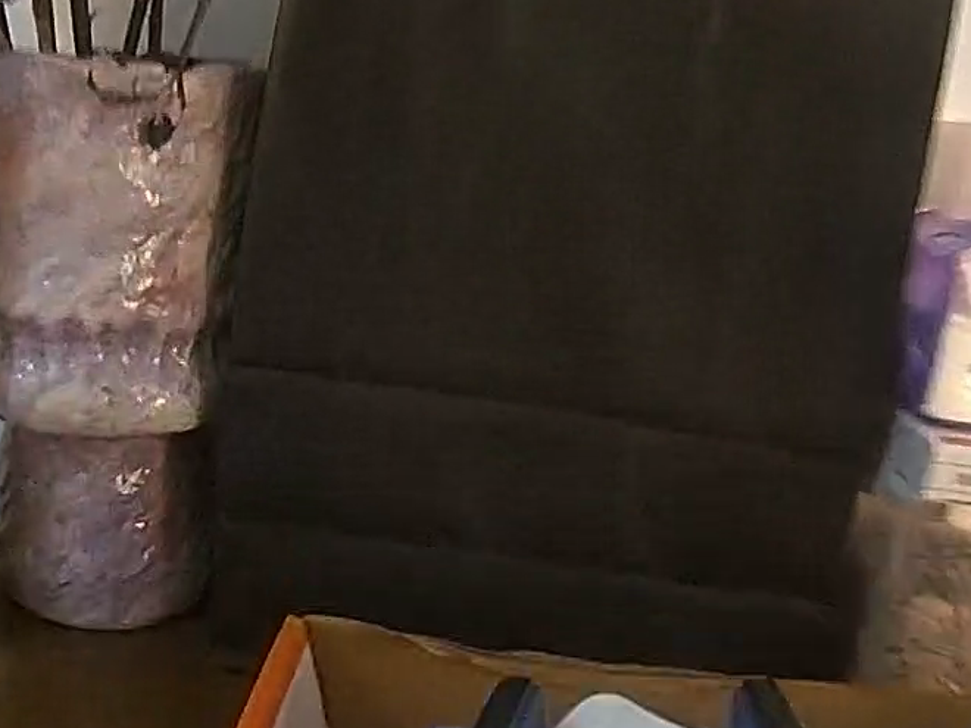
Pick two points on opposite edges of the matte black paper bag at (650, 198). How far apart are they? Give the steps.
Actual size ≈ 24.7 cm
Edge pixels: (258, 137), (906, 239)
Size in pixels = √((906 - 258)² + (239 - 137)²) = 656 px
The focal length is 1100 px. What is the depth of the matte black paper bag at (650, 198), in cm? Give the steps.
Depth = focal length × actual size / size in pixels = 1100 × 24.7 / 656 = 41.4 cm
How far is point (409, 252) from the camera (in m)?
0.402
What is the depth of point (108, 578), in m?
0.430
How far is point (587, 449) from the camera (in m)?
0.427
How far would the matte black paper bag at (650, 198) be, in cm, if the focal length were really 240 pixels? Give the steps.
Depth = focal length × actual size / size in pixels = 240 × 24.7 / 656 = 9.0 cm
